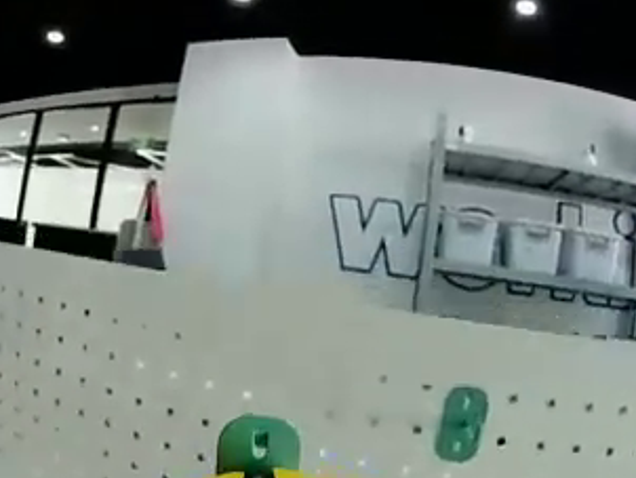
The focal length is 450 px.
[INFO] pixel (97, 401) depth estimate (feet): 0.9
[INFO] pixel (533, 344) depth estimate (feet): 0.7
[INFO] pixel (142, 211) depth estimate (feet): 8.3
